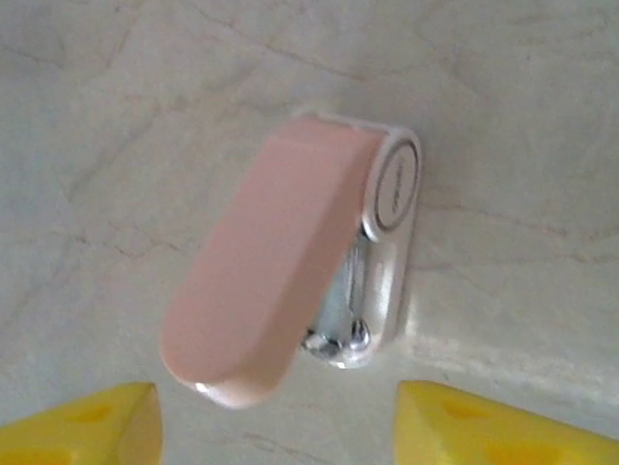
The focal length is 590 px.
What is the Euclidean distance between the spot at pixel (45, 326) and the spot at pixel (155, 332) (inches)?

2.9 inches

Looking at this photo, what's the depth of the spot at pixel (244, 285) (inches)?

4.5 inches

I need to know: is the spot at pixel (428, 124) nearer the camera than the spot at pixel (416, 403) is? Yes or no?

no

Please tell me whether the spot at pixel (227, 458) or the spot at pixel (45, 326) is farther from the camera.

the spot at pixel (45, 326)

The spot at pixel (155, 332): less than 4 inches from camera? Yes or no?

no

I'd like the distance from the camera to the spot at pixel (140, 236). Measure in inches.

8.0 inches

